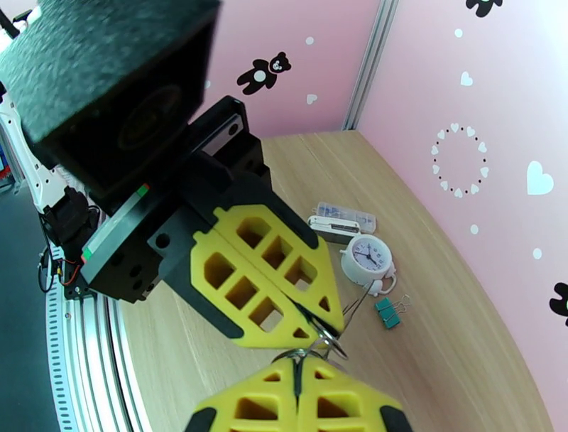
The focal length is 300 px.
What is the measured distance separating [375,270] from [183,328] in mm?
336

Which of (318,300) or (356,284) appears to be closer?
(318,300)

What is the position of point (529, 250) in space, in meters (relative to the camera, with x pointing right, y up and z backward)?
(0.479, -0.055, -0.457)

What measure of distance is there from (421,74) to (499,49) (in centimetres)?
24.4

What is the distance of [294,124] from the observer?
0.850 m

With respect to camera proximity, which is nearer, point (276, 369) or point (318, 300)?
point (276, 369)

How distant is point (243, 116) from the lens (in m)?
0.129

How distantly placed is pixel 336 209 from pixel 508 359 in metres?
0.513

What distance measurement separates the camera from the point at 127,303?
1.340ft

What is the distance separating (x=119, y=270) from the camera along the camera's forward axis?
0.335 feet

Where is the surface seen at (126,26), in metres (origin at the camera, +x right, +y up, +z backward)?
(-0.027, 0.032, -0.033)

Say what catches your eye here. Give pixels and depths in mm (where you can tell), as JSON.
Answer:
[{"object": "round white clock", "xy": [367, 260], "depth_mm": 526}, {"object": "teal binder clip", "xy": [387, 312], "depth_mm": 476}, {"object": "small clear case", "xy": [346, 213]}]

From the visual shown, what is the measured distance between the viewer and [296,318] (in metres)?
0.103

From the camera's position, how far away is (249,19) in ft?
1.839

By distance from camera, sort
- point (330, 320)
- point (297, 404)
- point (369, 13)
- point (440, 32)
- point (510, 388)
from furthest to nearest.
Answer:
1. point (369, 13)
2. point (440, 32)
3. point (510, 388)
4. point (330, 320)
5. point (297, 404)

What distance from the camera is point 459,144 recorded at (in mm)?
586

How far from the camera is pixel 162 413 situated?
314 millimetres

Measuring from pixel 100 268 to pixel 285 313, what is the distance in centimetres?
7.2
